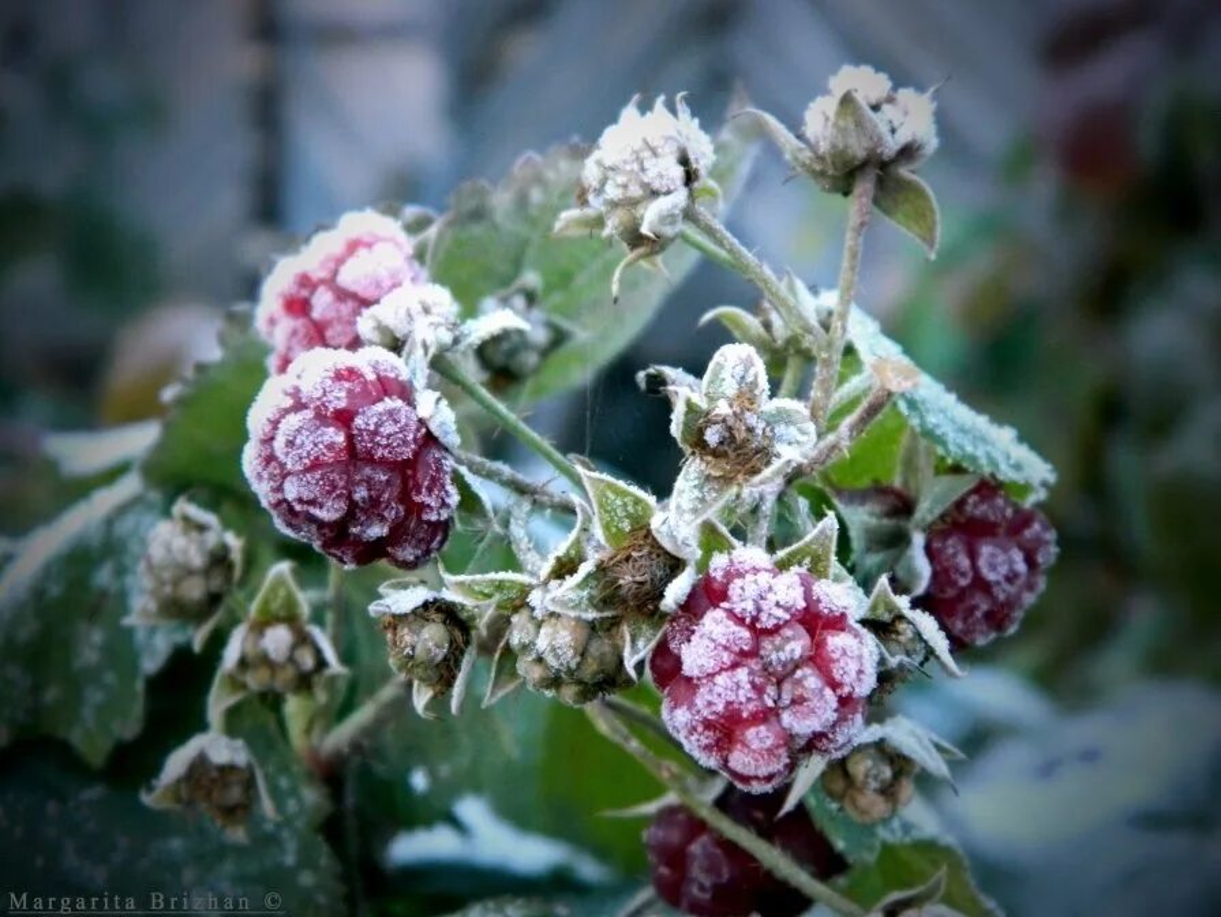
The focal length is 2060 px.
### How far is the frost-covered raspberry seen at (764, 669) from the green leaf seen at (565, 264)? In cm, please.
7.1 cm.

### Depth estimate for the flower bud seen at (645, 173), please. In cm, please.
16.1 cm.

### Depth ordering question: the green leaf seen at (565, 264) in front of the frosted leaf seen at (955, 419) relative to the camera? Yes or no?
No.

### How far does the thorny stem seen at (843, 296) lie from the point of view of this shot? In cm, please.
16.7 cm.

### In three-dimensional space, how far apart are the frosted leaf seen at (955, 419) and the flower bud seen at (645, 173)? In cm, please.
3.6 cm.

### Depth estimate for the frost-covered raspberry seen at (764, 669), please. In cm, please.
14.4 cm.

